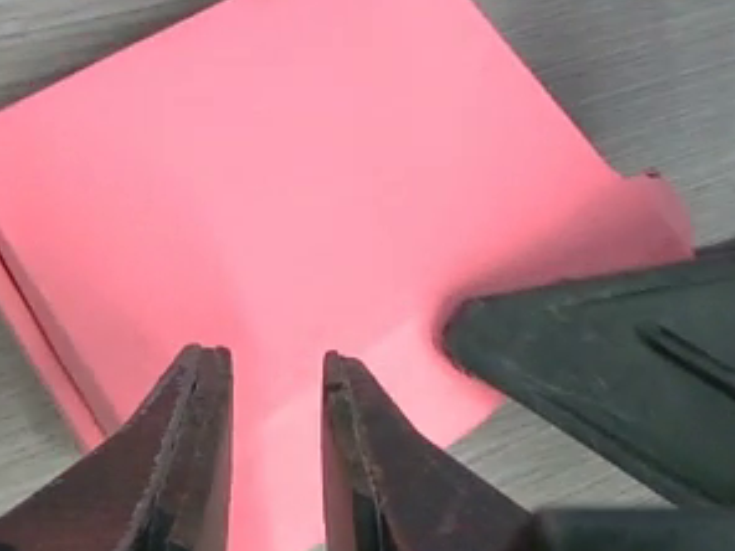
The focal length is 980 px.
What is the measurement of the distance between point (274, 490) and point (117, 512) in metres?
0.105

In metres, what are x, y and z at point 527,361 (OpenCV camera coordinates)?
(0.030, 0.016, 0.186)

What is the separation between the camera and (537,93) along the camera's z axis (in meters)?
0.219

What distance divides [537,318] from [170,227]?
7.3 cm

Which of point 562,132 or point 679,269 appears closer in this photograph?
point 679,269

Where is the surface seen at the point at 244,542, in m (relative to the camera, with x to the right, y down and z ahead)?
(-0.023, 0.049, 0.181)

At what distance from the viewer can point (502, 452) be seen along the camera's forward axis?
0.946 feet

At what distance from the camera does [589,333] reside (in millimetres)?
185

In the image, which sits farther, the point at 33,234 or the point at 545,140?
the point at 545,140

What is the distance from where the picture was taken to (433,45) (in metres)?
0.218

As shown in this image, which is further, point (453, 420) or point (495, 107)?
point (495, 107)

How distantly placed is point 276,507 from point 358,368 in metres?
0.063

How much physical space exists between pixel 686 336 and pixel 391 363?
0.055m

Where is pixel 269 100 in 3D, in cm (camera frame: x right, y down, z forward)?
(-2.1, -3.7, 20.4)

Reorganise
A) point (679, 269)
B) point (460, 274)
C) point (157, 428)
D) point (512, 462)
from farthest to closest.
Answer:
point (512, 462), point (460, 274), point (679, 269), point (157, 428)

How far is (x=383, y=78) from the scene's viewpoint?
0.697ft

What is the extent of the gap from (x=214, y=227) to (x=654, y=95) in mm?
170

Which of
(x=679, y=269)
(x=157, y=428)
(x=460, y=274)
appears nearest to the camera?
(x=157, y=428)

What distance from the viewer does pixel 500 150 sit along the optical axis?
213mm

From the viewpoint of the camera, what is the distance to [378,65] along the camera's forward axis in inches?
8.39

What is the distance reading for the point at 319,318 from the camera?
7.55 inches

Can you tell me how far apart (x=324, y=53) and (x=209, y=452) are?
128 mm

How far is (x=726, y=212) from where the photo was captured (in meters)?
0.325
